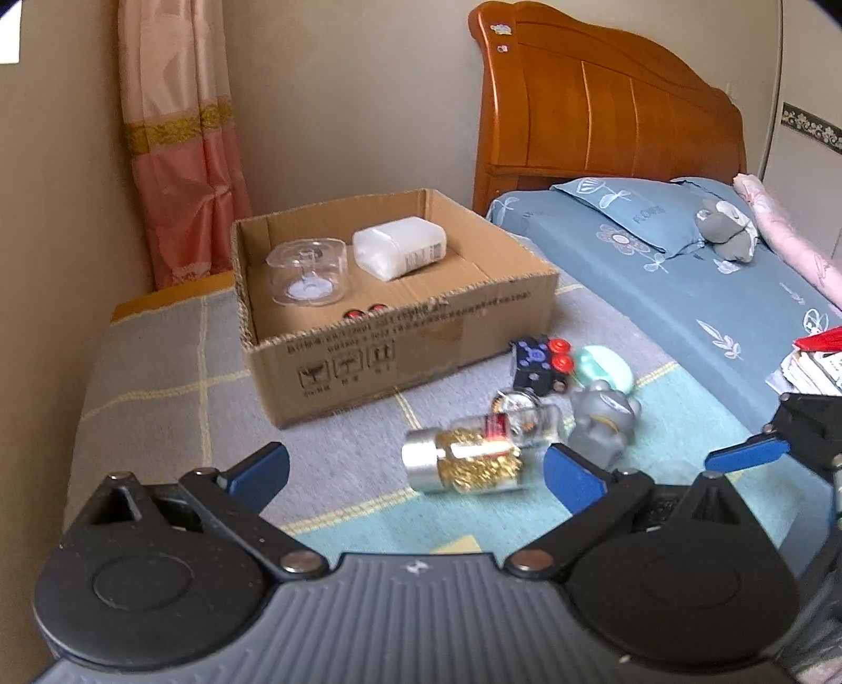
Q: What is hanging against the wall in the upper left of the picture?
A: A pink curtain
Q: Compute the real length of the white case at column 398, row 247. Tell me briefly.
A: 10.4 centimetres or so.
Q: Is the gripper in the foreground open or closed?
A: The gripper is open, with its two fingers spread wide apart.
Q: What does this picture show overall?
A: A robot gripper faces a cloth-covered table holding an open cardboard box, a clear jar with gold contents and other small items, with a blue-covered bed and wooden headboard behind.
